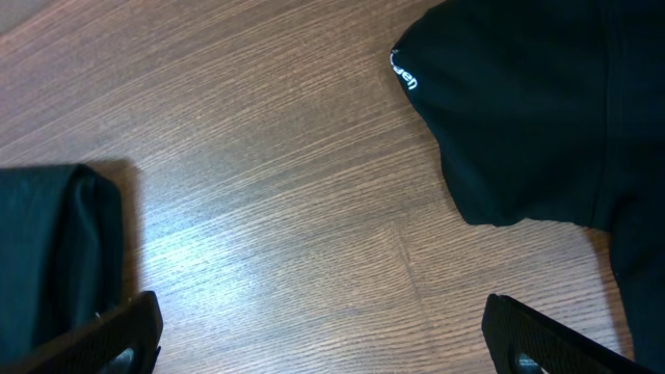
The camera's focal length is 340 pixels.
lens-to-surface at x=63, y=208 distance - 27.0 cm
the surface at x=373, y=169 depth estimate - 23.4 cm
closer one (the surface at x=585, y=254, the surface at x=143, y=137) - the surface at x=585, y=254
